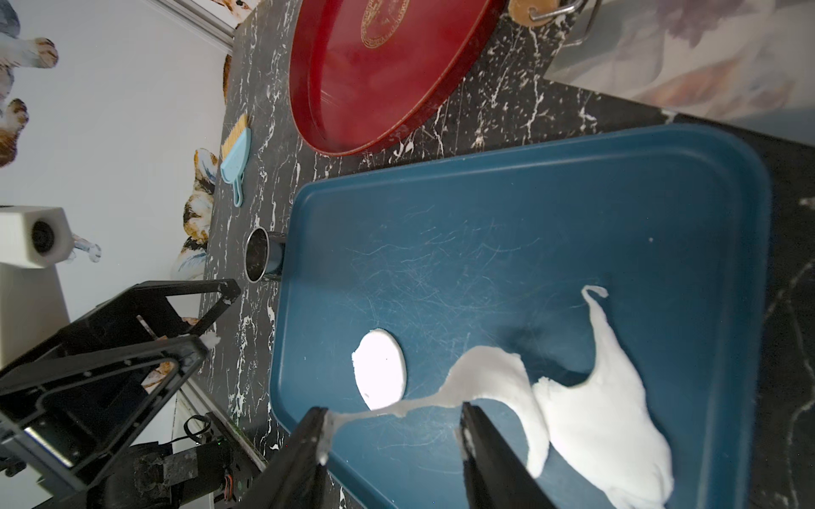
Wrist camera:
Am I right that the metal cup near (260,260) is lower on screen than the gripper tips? no
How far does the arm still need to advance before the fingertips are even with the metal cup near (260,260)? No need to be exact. 29 cm
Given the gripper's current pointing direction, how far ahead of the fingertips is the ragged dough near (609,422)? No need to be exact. 3 cm
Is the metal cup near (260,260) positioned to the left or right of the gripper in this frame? left
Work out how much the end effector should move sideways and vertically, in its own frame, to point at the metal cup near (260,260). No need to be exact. left: 19 cm; down: 9 cm
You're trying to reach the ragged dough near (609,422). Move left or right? right
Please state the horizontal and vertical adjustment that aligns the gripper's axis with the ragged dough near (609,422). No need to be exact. right: 11 cm; down: 5 cm
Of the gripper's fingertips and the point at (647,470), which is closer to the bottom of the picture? the point at (647,470)
